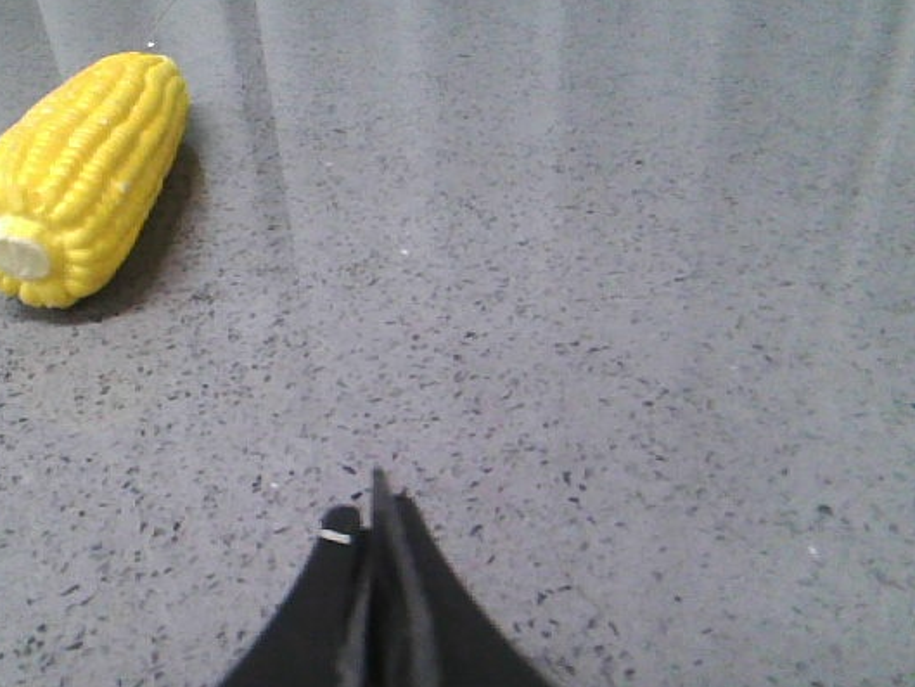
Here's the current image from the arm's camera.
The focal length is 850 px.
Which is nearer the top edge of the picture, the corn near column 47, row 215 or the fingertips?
The corn near column 47, row 215.
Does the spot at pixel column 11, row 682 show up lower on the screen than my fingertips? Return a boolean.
True.
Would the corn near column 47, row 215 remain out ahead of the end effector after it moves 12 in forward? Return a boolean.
False
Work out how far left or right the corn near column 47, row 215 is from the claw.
Left by 0.091 m.
